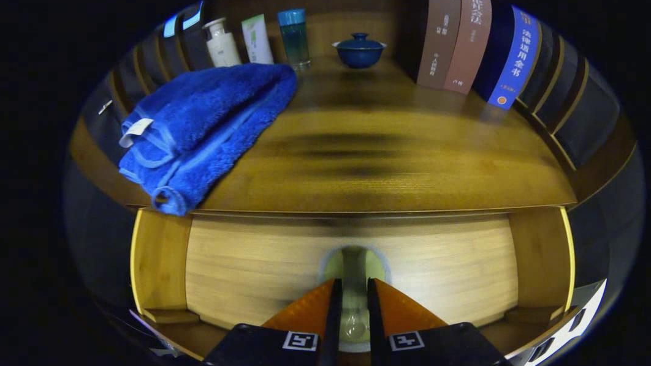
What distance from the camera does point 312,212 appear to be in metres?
0.128

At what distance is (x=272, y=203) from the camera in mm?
135

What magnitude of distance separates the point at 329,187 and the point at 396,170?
50 mm

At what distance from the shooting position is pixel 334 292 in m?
0.108

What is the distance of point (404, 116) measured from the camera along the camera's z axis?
0.564ft

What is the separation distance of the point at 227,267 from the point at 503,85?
1.463 feet

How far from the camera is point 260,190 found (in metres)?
0.144

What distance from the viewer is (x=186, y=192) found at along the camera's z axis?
0.392ft

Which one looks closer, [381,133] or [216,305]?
[381,133]

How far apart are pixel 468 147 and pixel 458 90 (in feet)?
0.420

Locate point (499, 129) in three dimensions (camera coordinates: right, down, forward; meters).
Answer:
(0.187, -0.077, 0.153)

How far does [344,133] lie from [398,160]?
0.054m

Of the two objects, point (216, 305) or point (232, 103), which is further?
point (216, 305)

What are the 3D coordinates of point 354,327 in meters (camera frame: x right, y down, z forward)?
(0.019, 0.138, 0.125)

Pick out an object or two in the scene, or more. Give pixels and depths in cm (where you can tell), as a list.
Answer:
- folded blue towel [205,120]: 12.8 cm
- teal bottle [294,37]
- drawer [241,273]: 21.1 cm
- white bottle [222,44]
- pale tube [257,38]
- wooden countertop [388,163]: 14.1 cm

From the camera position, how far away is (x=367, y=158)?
0.479 ft

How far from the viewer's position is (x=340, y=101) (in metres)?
0.197

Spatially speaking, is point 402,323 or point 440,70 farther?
point 440,70
